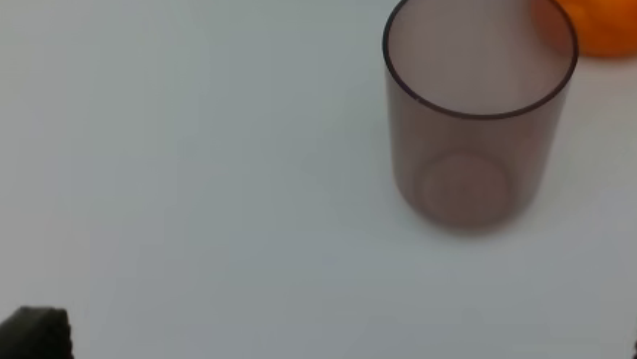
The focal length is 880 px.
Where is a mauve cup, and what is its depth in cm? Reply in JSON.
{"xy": [482, 50], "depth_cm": 37.7}
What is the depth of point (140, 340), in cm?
37.6
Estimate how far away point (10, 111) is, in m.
0.449
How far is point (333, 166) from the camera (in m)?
0.419
